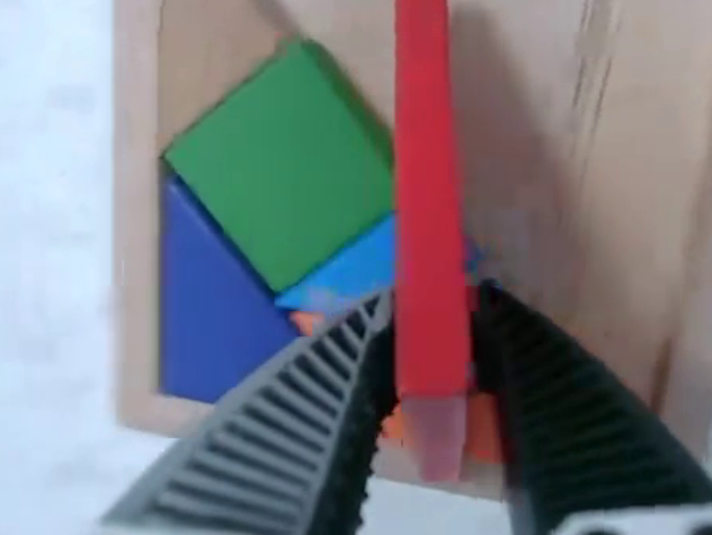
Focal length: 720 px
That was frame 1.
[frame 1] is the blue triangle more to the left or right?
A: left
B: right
A
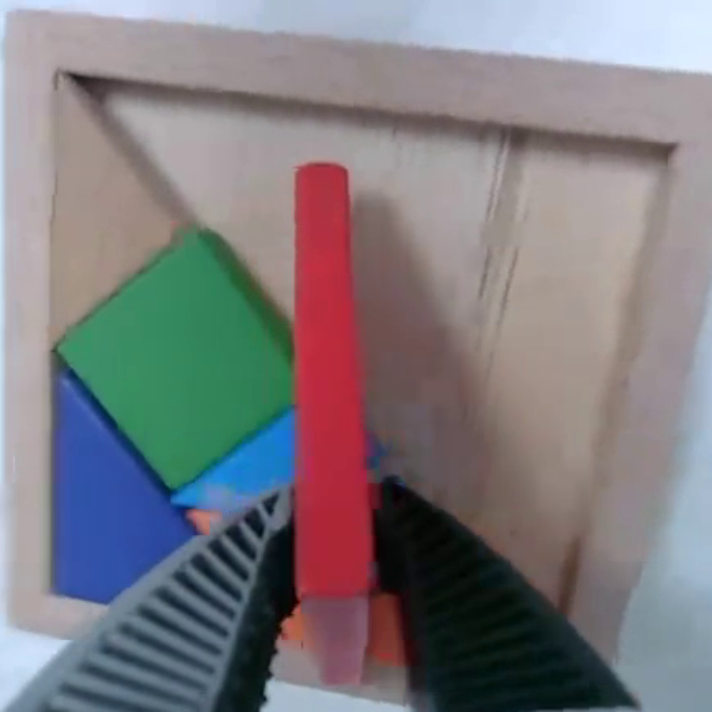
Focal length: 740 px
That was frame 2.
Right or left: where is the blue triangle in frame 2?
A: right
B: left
B
